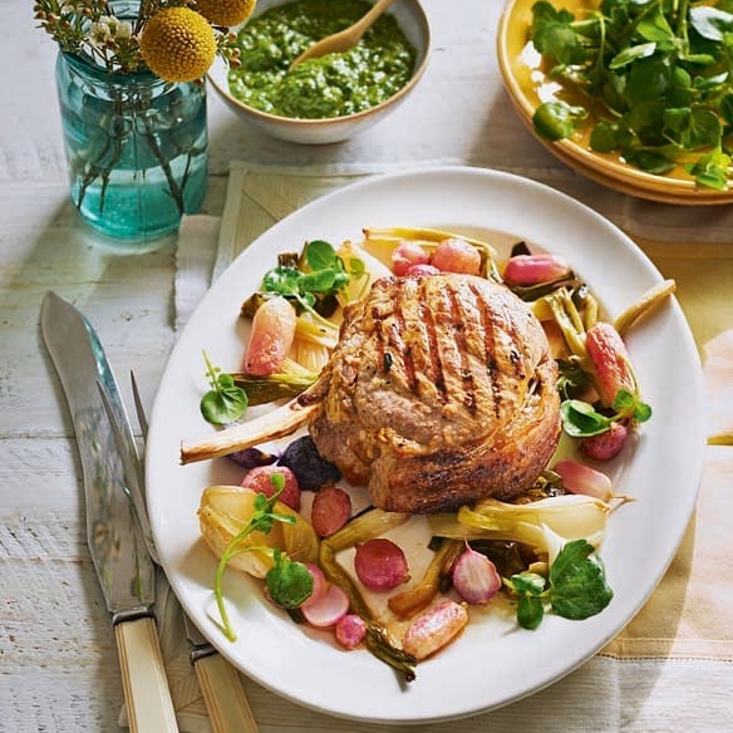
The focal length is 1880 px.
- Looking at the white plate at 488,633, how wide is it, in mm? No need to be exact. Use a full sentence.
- The estimated width of the white plate at 488,633 is 265 mm.
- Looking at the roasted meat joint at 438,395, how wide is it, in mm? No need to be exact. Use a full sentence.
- The estimated width of the roasted meat joint at 438,395 is 113 mm.
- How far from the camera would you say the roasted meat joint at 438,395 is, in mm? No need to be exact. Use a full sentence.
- From the lens, the roasted meat joint at 438,395 is about 836 mm away.
